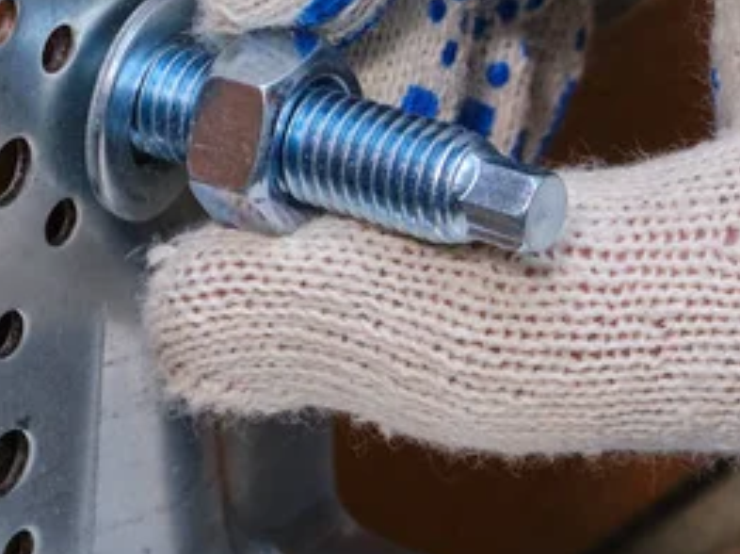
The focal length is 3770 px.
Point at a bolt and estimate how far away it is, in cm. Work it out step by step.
Location: (362, 159)
Endpoints: (136, 91), (560, 221)
Span in pixels = √((560 - 136)² + (221 - 91)²) = 443 px
True span ≈ 4.6 cm
Distance from the camera = focal length × true span / span in pixels = 3770 × 4.6 / 443 = 39.1 cm
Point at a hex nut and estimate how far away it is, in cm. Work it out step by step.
Location: (252, 128)
Endpoints: (227, 224), (283, 29)
Span in pixels = √((283 - 227)² + (224 - 29)²) = 203 px
True span ≈ 2.2 cm
Distance from the camera = focal length × true span / span in pixels = 3770 × 2.2 / 203 = 40.9 cm
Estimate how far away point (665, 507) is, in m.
0.56
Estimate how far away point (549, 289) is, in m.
0.40
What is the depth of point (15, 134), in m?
0.40
